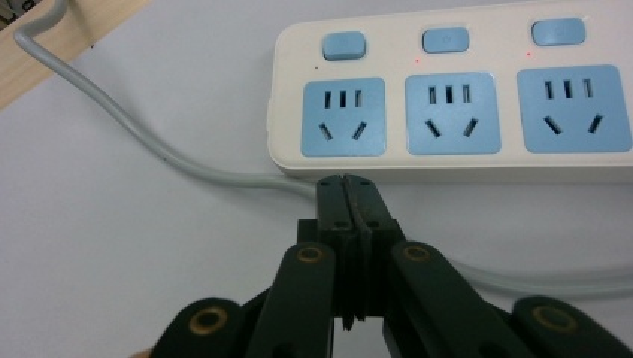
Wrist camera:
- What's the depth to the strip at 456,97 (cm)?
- 12.8 centimeters
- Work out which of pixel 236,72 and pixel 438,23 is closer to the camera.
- pixel 438,23
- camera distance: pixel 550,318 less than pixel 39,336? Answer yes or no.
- yes
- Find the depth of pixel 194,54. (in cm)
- 19.4 centimeters
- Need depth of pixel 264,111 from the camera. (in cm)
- 17.6 centimeters
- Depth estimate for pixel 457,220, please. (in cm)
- 14.5 centimeters
